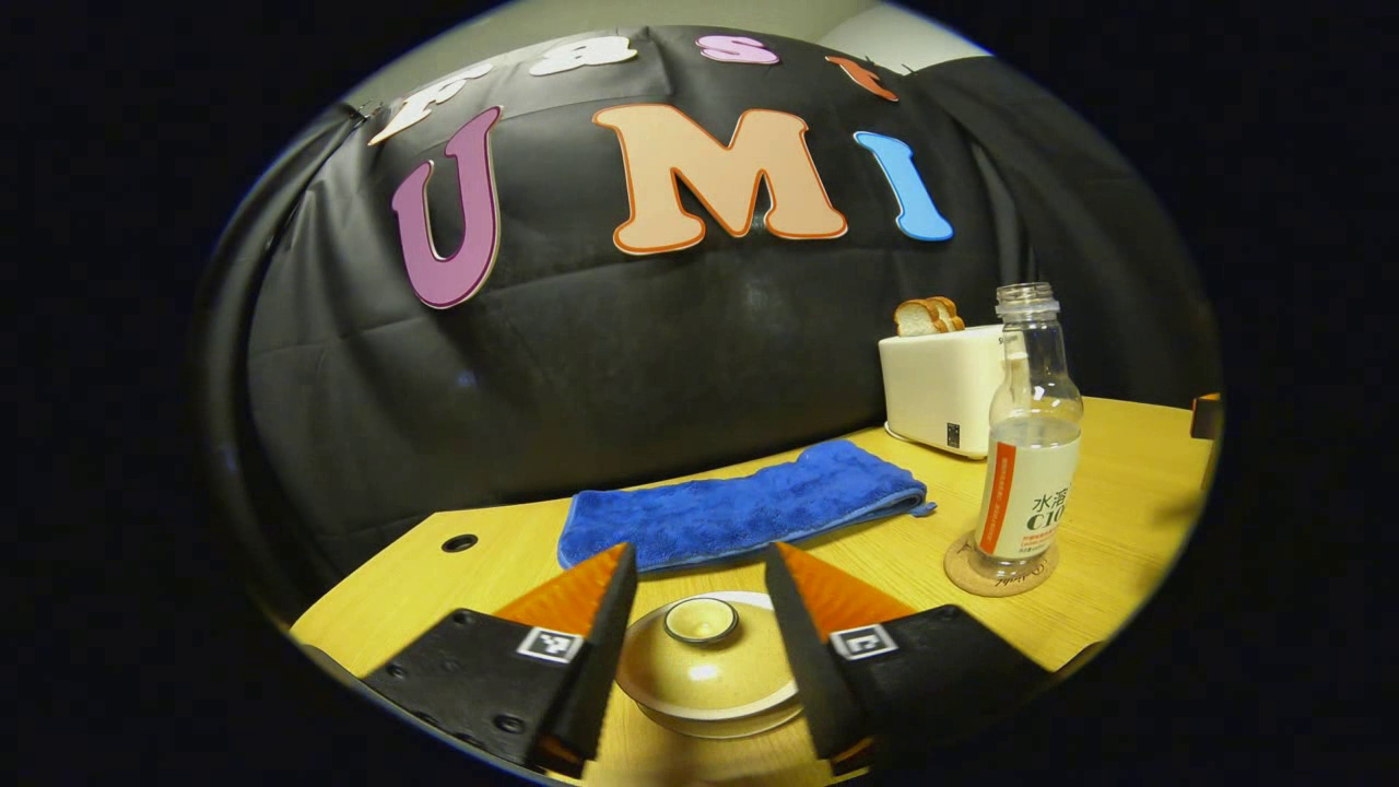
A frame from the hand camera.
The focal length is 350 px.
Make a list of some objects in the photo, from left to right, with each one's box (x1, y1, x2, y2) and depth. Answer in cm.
colorful letter cutout: [391, 106, 502, 308], 36.1 cm
blue towel: [557, 441, 936, 572], 28.3 cm
colorful letter cutout: [593, 104, 847, 255], 34.7 cm
colorful letter cutout: [854, 131, 953, 240], 42.1 cm
white toaster: [879, 325, 1004, 459], 32.6 cm
bread slice: [894, 296, 965, 337], 32.7 cm

